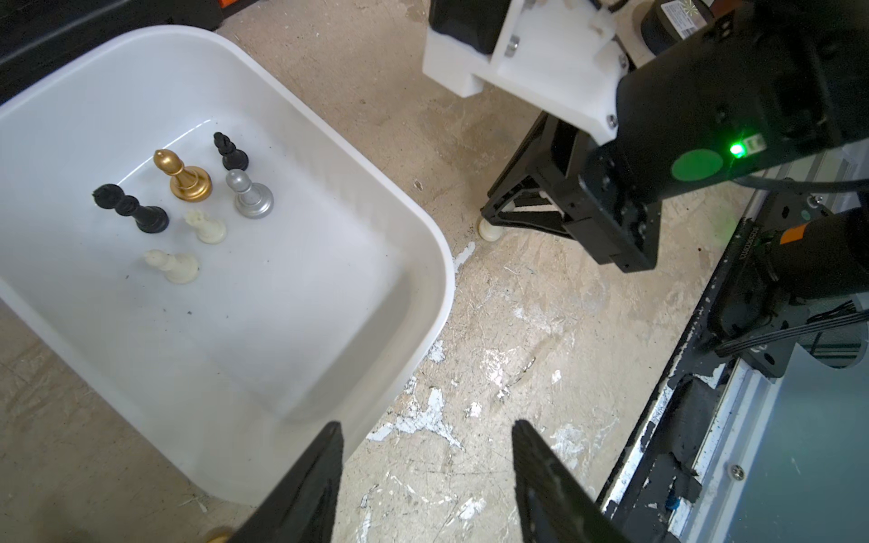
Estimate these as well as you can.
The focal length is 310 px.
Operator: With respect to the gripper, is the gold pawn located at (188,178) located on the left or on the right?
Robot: left
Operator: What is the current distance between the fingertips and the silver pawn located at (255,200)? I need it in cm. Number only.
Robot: 19.9
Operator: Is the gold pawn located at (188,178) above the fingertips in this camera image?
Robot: yes
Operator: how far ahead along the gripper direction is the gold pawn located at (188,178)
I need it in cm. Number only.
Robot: 15.1
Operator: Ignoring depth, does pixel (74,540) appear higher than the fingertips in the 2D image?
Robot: no
